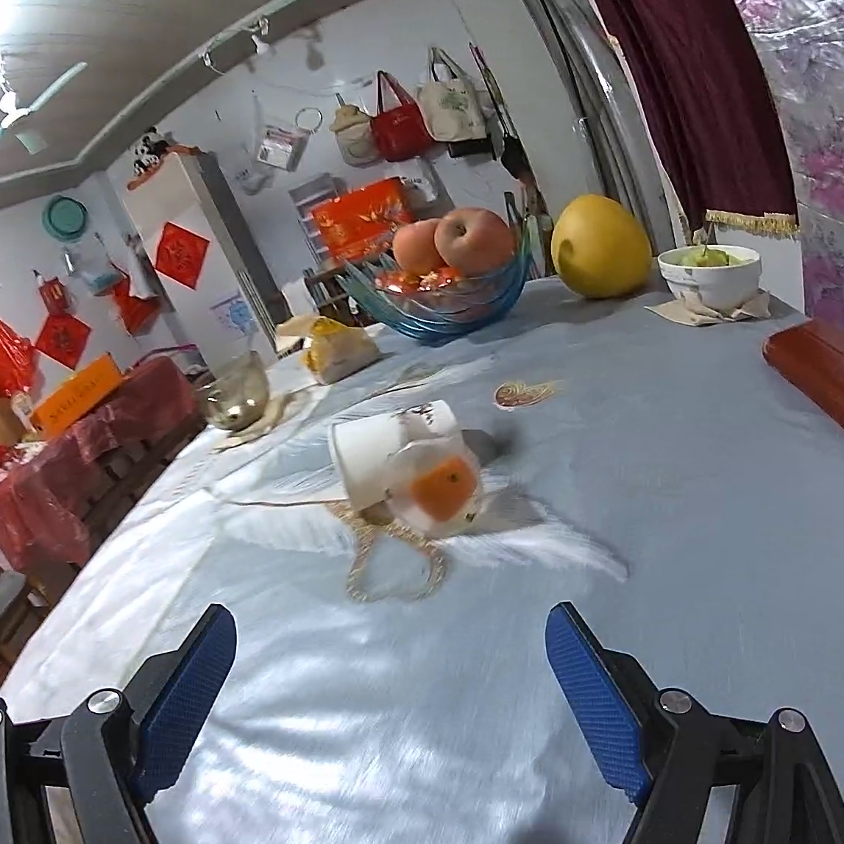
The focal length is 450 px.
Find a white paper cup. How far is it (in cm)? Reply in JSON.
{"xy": [363, 447], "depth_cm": 27.4}
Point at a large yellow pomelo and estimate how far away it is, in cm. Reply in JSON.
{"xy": [601, 248], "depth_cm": 41.0}
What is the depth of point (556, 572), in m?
0.190
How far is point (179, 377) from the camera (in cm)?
183.0
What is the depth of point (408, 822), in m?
0.124
